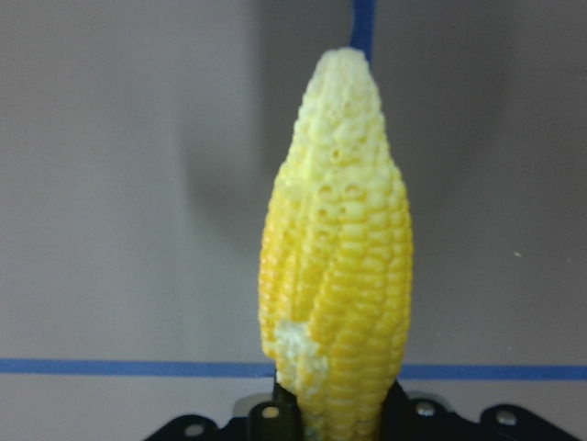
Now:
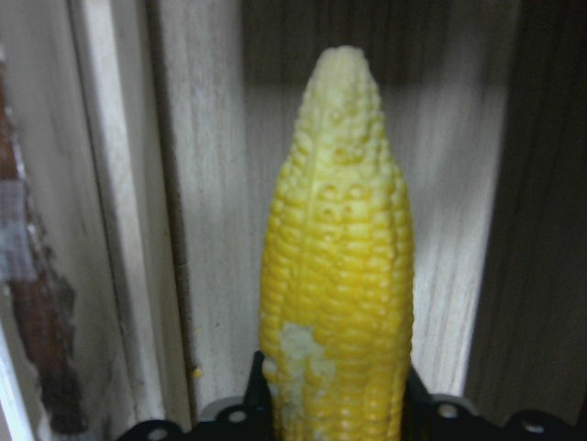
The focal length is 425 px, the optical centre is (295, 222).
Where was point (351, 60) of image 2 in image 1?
moved
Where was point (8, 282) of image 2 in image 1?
out of view
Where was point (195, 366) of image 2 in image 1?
out of view
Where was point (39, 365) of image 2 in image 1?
out of view
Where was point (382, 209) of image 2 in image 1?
moved
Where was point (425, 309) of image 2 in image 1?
out of view
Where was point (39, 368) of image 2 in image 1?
out of view
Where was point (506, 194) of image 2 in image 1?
out of view
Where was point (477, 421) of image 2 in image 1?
on the gripper
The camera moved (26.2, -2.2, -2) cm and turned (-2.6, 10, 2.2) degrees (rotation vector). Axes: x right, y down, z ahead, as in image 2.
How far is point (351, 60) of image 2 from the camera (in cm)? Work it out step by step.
Same point in image 1: it moved, so can't triangulate
Estimated depth ≈ 9.9 cm
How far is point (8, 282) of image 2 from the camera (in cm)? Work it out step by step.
Same point in image 1: out of view, so can't triangulate
Estimated depth ≈ 8.3 cm
